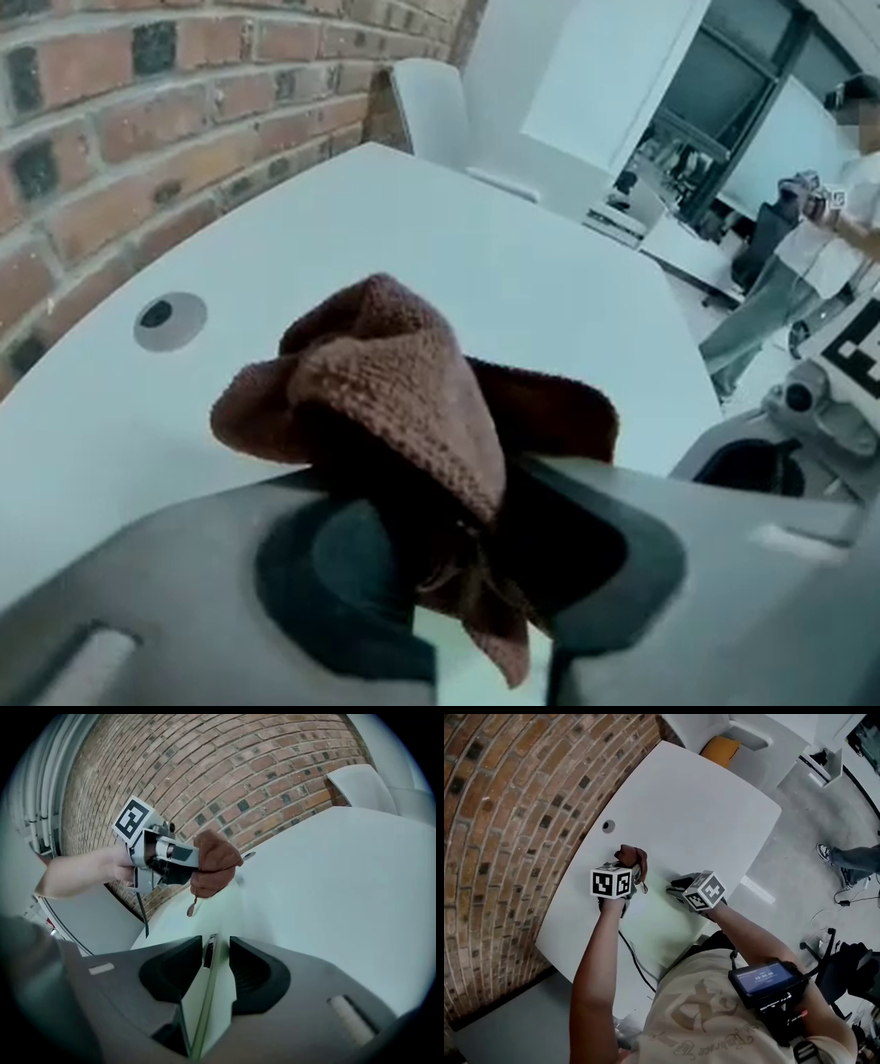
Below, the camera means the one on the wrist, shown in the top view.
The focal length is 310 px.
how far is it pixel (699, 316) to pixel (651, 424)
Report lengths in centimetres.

252

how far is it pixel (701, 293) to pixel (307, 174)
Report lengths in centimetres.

316

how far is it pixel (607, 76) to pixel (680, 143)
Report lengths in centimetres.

104

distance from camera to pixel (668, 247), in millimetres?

2207

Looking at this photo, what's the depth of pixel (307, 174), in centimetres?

38

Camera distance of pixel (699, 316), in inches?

79

